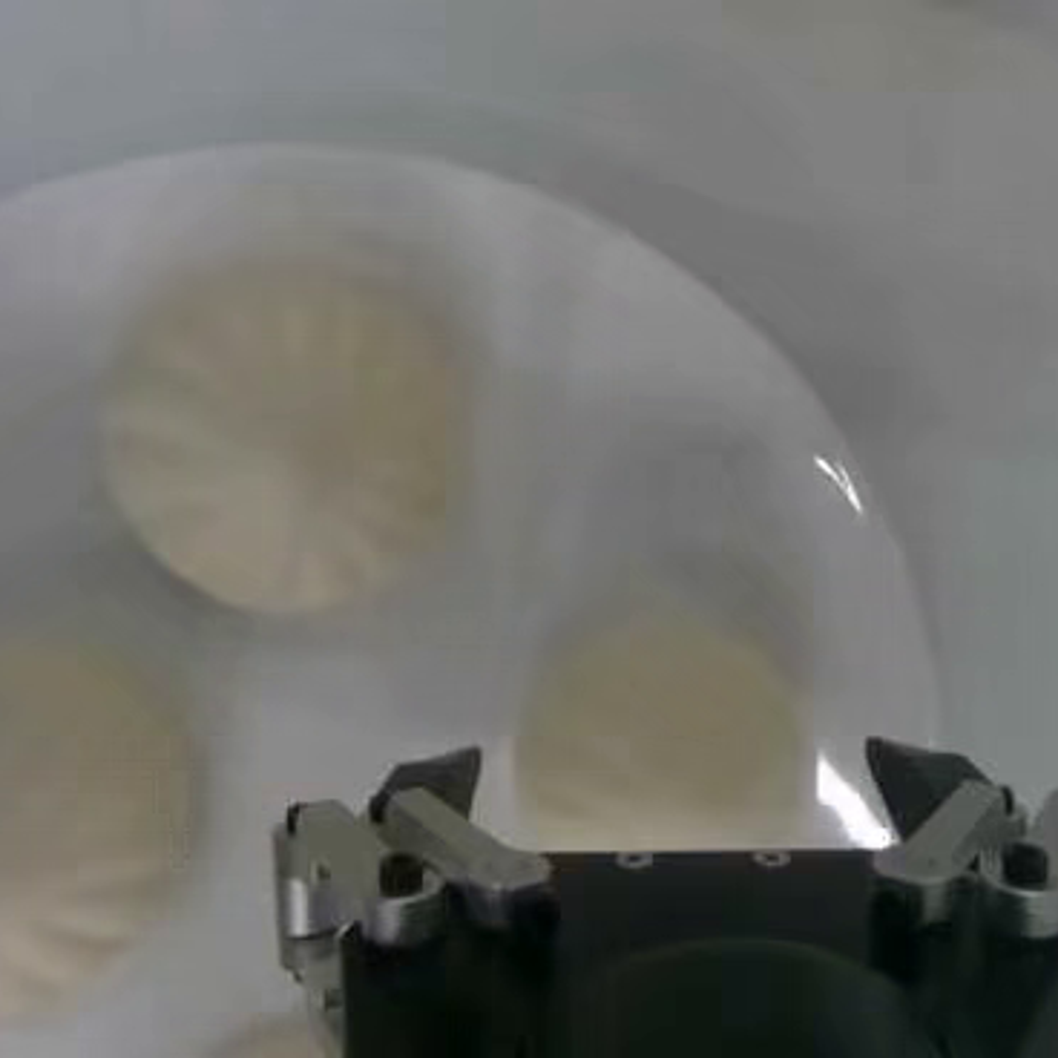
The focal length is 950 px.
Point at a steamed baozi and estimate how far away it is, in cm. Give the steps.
Pixel: (297, 432)
Edge pixels: (105, 455), (468, 415)
Span in the image = sqrt((468 - 105)**2 + (455 - 415)**2) = 365 px
Actual span ~ 8.4 cm
Distance from the camera = focal length * actual span / span in the image = 950 * 8.4 / 365 = 21.9 cm
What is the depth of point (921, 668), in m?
0.268
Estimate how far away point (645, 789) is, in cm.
26.1
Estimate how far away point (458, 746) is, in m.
0.245
